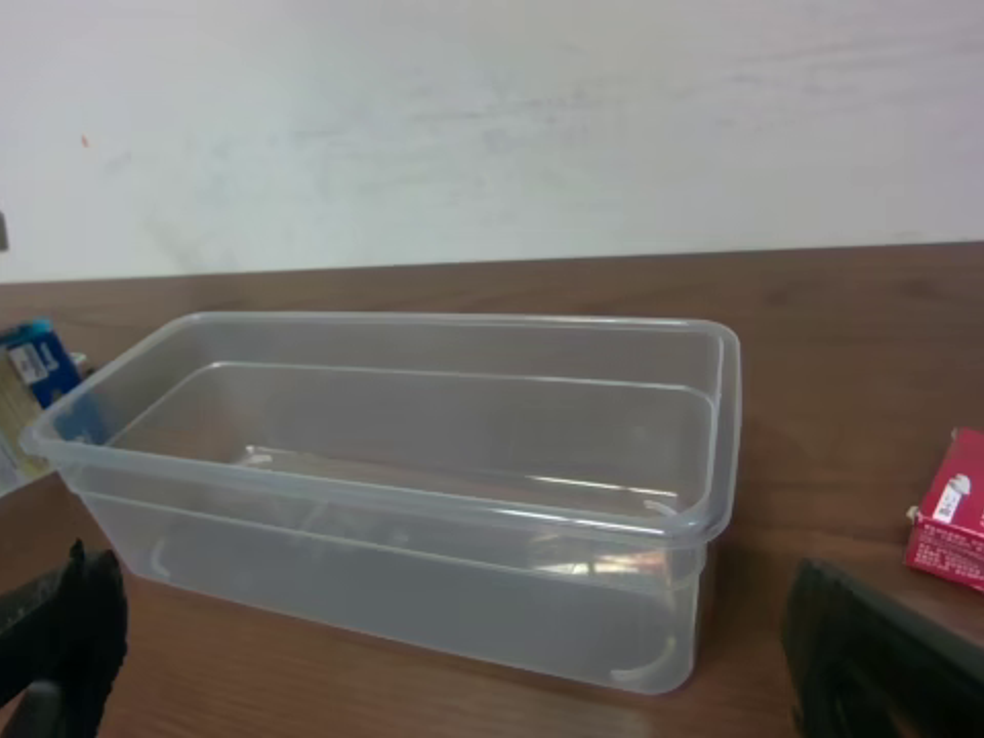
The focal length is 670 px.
Relative to the gripper, is the container at (493, 544) positioned on the left or the right in this image?
a. right b. left
Answer:
a
Would a 5 cm advance along the gripper axis move the fingertips beyond the level of the container at (493, 544)?
a. No b. Yes
Answer:
a
